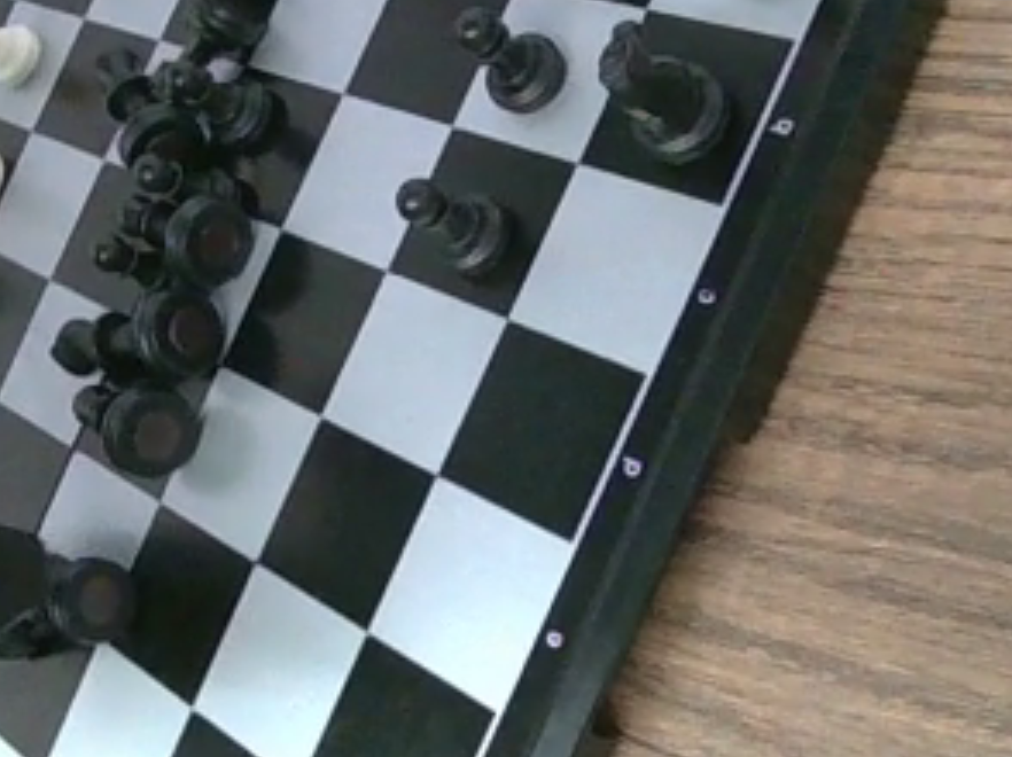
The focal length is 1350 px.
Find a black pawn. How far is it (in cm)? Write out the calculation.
Pixel: (521, 60)
Edges: (488, 7), (541, 104)
Size in the image = sqrt((541 - 488)^2 + (104 - 7)^2) = 111 px
Real size ≈ 2.1 cm
Distance = focal length * real size / size in the image = 1350 * 2.1 / 111 = 25.5 cm
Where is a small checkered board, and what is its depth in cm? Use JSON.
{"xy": [407, 548], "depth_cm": 24.8}
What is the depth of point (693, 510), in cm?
23.8
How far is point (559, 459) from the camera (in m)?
0.24
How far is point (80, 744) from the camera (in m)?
0.28
